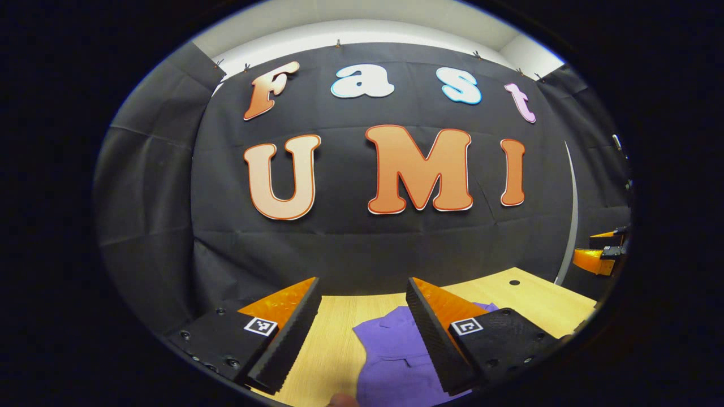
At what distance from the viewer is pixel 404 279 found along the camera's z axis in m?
0.63

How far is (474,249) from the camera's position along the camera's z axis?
1.992 feet

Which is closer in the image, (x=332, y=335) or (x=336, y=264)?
(x=332, y=335)

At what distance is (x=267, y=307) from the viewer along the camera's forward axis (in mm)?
84

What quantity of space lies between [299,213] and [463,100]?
79.6 centimetres

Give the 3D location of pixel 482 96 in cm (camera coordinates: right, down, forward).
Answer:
(52.6, -54.8, 50.7)

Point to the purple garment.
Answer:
(396, 356)

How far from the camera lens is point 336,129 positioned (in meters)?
0.56

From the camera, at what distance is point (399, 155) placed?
53.5 cm

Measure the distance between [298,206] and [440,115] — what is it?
0.62 meters

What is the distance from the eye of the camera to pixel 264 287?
652 millimetres

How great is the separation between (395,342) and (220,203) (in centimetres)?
85.3

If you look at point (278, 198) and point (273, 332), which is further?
point (278, 198)

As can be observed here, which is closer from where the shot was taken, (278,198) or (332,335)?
(332,335)

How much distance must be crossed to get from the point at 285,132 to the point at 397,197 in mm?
482

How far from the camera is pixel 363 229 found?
0.58 meters

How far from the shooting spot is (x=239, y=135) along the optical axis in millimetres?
591

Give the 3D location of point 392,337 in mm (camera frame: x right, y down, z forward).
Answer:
(90, 437, 395)
